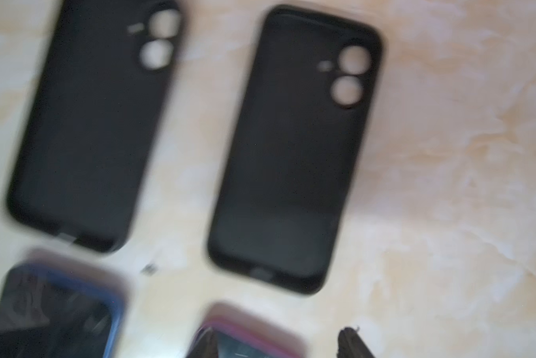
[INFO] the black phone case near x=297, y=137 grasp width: 2.9 in.
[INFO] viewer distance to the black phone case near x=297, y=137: 6.2 in.
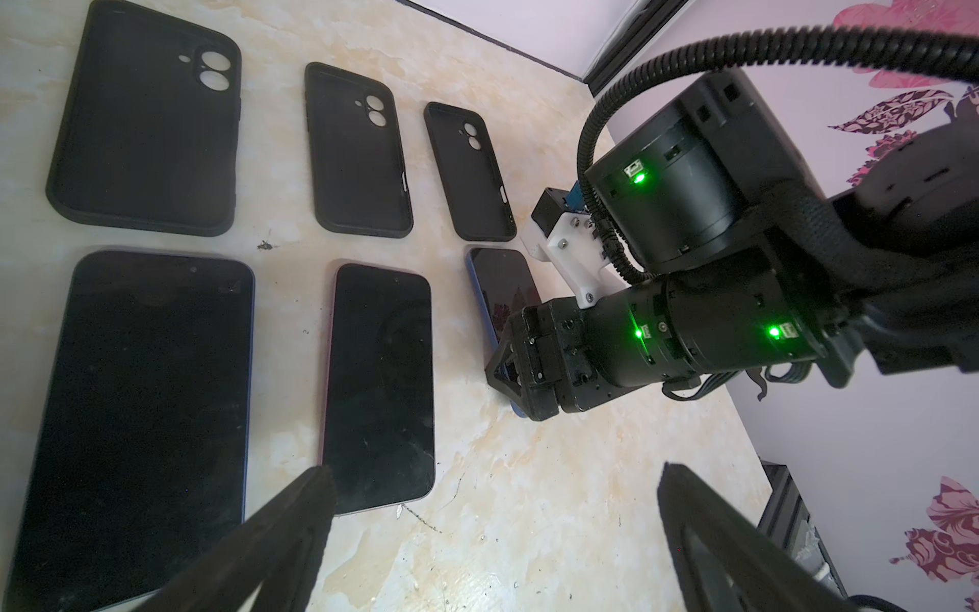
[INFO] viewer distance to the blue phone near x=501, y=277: 12.9 in.
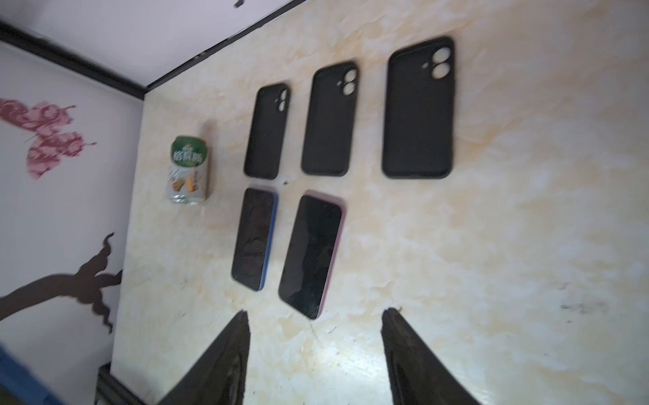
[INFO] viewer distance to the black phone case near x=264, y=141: 15.1 in.
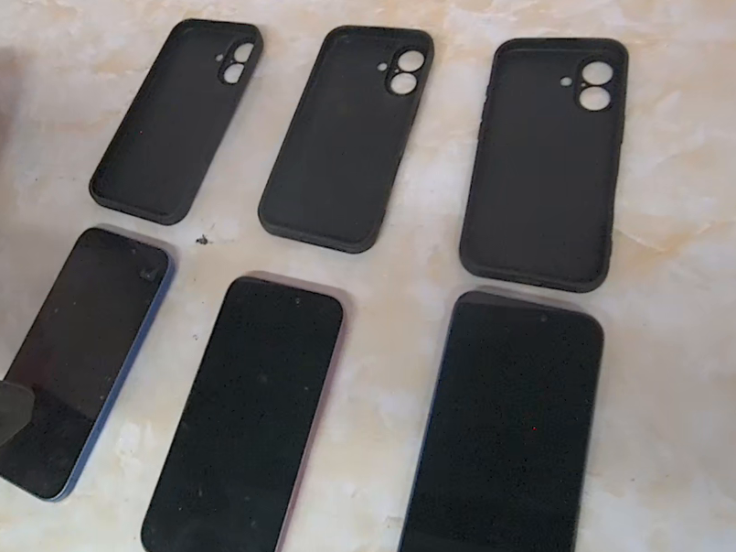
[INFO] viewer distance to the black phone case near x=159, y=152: 16.2 in.
